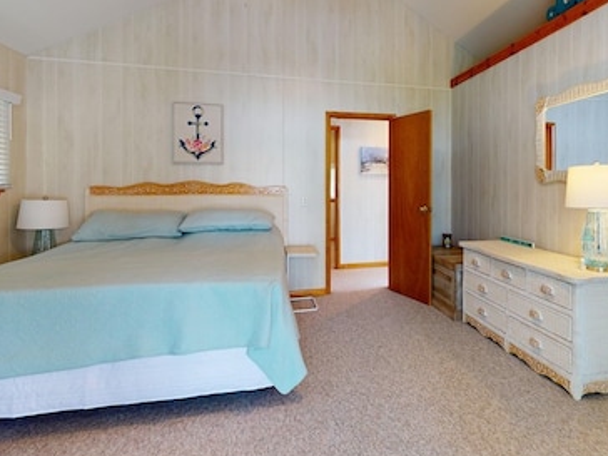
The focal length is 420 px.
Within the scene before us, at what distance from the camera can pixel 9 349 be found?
6.89ft

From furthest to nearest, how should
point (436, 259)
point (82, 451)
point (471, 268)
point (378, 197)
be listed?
point (378, 197) > point (436, 259) > point (471, 268) > point (82, 451)

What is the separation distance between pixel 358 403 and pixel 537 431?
87cm

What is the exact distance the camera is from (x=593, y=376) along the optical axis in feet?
6.72

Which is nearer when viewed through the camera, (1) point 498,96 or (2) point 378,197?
(1) point 498,96

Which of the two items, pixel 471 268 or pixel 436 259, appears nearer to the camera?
pixel 471 268

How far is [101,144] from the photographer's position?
4.35 meters

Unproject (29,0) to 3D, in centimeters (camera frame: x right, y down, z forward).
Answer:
(-192, -164, 338)

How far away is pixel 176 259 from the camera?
2.68 meters

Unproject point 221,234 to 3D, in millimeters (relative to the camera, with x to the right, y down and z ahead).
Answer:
(-662, 51, 3782)

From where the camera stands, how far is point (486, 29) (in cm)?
396

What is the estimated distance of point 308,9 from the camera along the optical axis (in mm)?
4411

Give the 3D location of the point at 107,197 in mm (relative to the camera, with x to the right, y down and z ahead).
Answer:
(-1788, -293, 4361)

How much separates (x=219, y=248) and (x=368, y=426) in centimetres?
160

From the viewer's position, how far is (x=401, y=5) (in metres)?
4.50

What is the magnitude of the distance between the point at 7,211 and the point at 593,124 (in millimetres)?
4573

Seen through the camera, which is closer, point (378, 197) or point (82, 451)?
point (82, 451)

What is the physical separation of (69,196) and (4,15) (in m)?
1.54

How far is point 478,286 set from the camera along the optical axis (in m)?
3.09

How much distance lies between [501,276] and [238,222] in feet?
7.52

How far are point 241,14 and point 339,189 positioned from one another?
258 cm

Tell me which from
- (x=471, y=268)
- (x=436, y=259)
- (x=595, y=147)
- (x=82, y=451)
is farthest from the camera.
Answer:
(x=436, y=259)

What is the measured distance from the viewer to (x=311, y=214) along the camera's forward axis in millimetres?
4565
